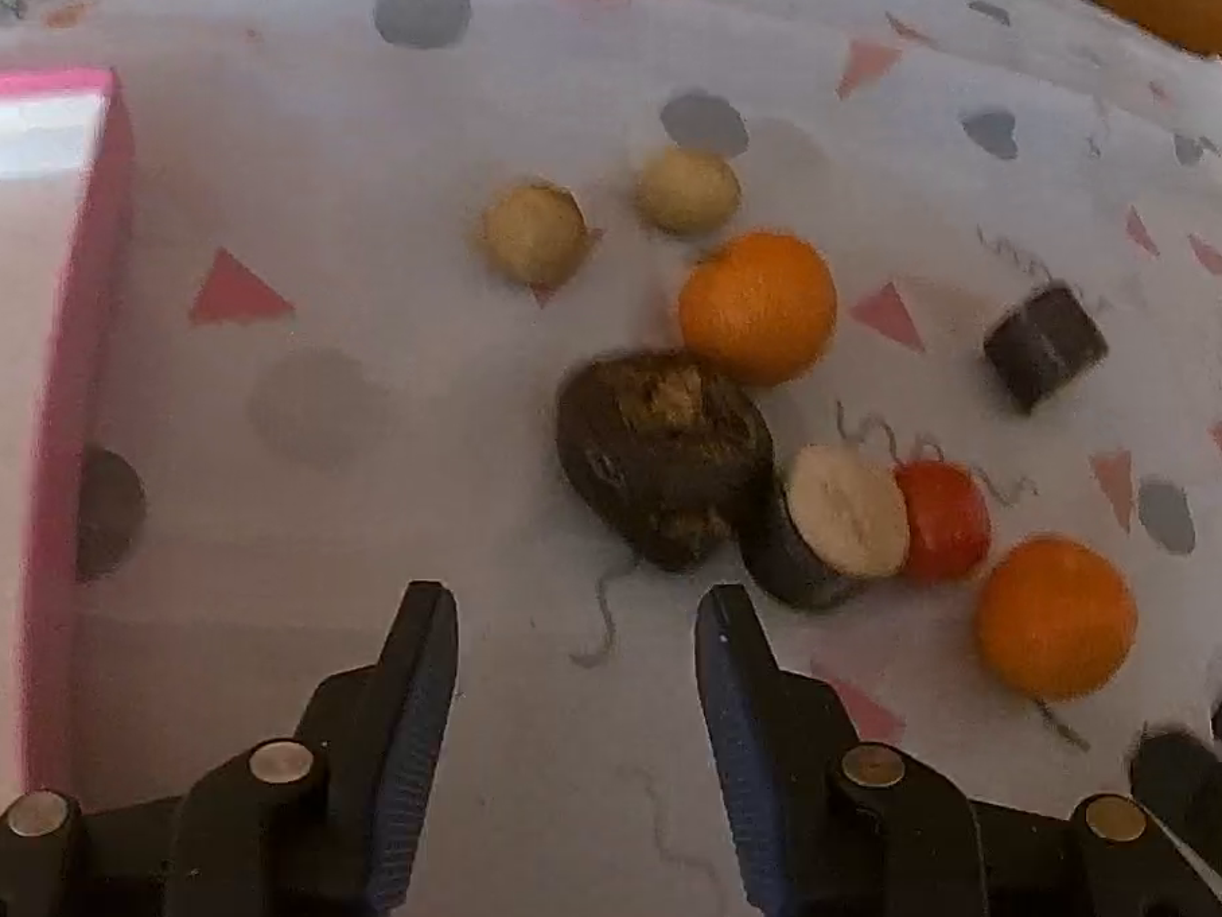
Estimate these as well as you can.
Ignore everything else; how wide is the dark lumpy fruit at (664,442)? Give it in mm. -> 44 mm
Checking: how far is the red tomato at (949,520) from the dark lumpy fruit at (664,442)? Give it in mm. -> 70 mm
